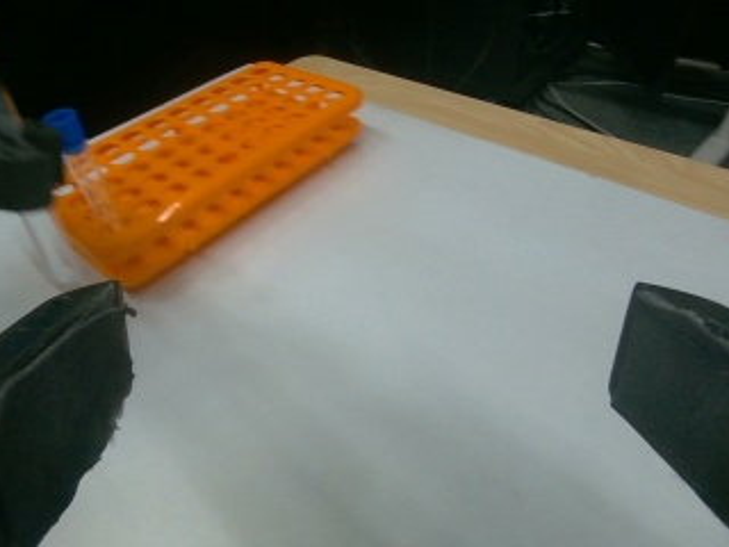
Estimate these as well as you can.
Q: Which has the larger depth value, point (128,169) or point (693,135)?
A: Point (693,135)
Q: How far is point (684,112) from where the picture was taken?
A: 166.3 centimetres
Q: Who's closer to the camera, point (228,381) or point (372,265)?
A: Point (228,381)
Q: Answer this for the image: point (119,472) closer to the camera than point (584,251)?
A: Yes
